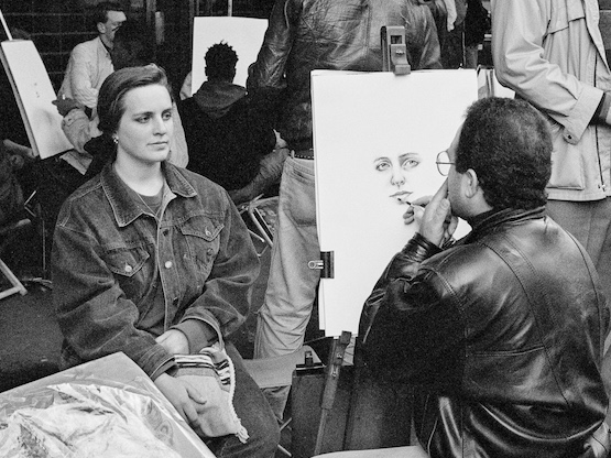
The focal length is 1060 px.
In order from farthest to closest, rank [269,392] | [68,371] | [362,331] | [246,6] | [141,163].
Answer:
[246,6] → [269,392] → [141,163] → [362,331] → [68,371]

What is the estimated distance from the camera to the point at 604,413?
8.57 ft

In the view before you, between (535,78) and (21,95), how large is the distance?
3.24 m

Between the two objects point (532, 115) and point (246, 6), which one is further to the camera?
point (246, 6)

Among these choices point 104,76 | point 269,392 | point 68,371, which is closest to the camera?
point 68,371

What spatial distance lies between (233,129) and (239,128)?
0.03 metres

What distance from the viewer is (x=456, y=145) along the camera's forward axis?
263 cm

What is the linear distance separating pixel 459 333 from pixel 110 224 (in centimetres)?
114

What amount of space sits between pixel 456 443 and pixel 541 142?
748 millimetres

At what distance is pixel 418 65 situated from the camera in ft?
14.5

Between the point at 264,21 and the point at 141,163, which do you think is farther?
the point at 264,21

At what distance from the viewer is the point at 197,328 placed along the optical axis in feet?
10.2

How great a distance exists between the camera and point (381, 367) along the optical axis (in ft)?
8.46

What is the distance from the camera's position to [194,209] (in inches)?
127

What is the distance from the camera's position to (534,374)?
8.08 feet

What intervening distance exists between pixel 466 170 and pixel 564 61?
1.26 m

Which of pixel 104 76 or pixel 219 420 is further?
pixel 104 76

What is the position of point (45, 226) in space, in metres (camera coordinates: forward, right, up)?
(6.21, -1.50, 0.02)

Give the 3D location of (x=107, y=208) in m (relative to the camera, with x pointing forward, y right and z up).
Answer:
(3.08, -0.57, 0.06)

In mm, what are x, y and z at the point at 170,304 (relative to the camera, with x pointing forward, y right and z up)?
(3155, -397, -221)

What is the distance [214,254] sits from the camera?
10.7 feet

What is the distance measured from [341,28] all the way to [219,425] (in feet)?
6.19

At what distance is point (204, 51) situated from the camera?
6458 millimetres
